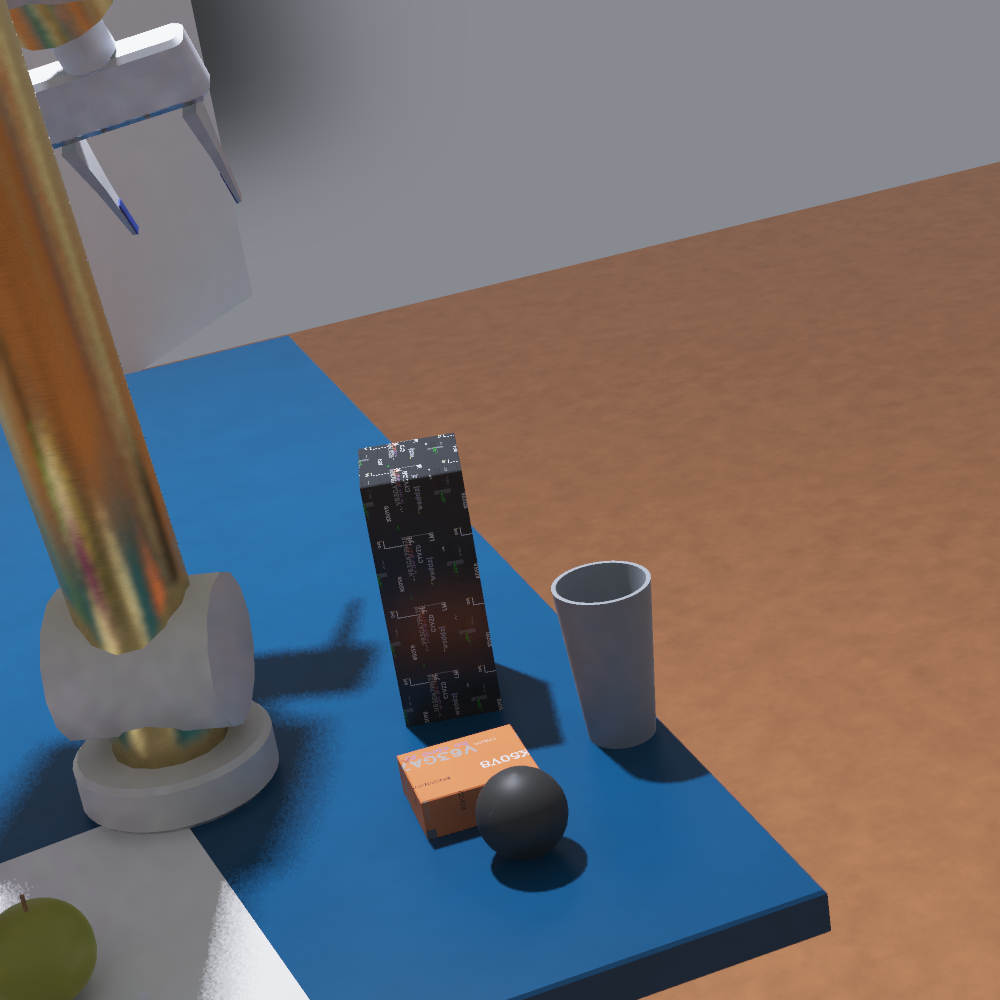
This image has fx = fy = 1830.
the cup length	12.4 cm
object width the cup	5.6 cm
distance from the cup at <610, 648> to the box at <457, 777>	12.9 cm
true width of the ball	5.5 cm
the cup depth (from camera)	118.9 cm
